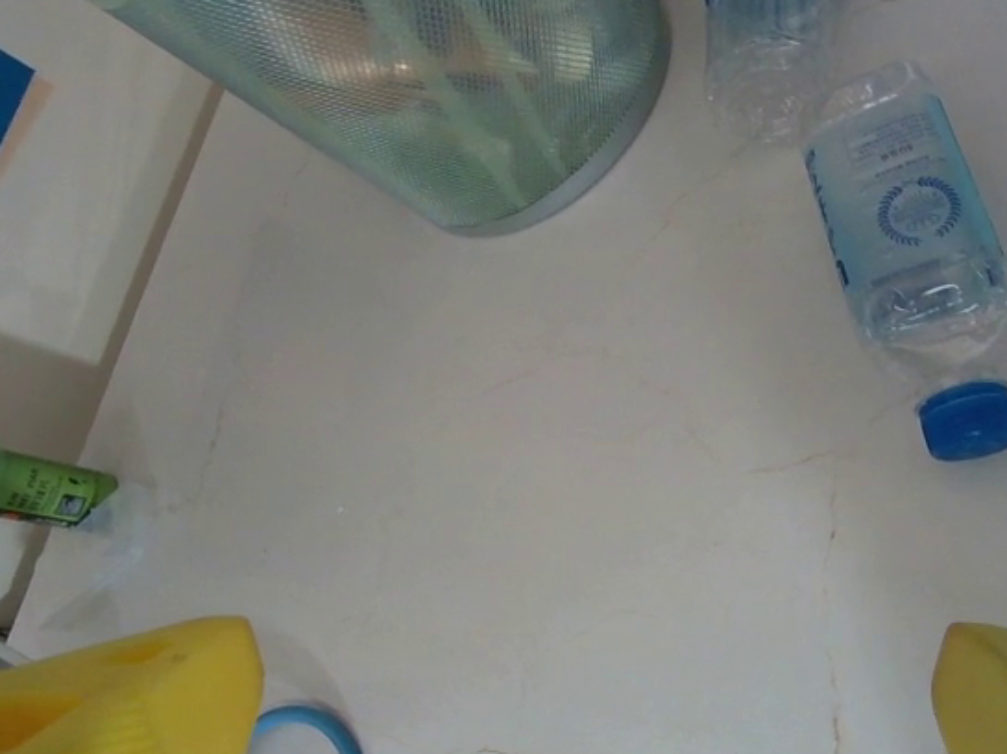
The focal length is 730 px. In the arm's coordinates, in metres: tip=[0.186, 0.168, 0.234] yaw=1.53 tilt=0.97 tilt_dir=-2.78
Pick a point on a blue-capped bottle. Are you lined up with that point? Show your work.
Blue-capped bottle: at (909, 230)
Going straight down, the gripper lands at: (884, 684)
Error right in the picture ≈ 0.040 m
Error up in the picture ≈ 0.156 m
Picture right, in the arm's axes = (cos(yaw), sin(yaw)) = (cos(1.53), sin(1.53)) = (0.041, 0.999)
Picture up, in the arm's axes = (-sin(yaw), cos(yaw)) = (-0.999, 0.041)
Move = error right × picture right + error up × picture up = 0.040 × (0.041, 0.999) + 0.156 × (-0.999, 0.041) = (-0.154, 0.046) m
Goal = tip + move = (0.186, 0.168) + (-0.154, 0.046) = (0.032, 0.214) m
Length of the move = √((-0.154)² + 0.046²) = 0.161 m
Lined up (within 0.02 m)? 0.161 ≥ 0.02, so no
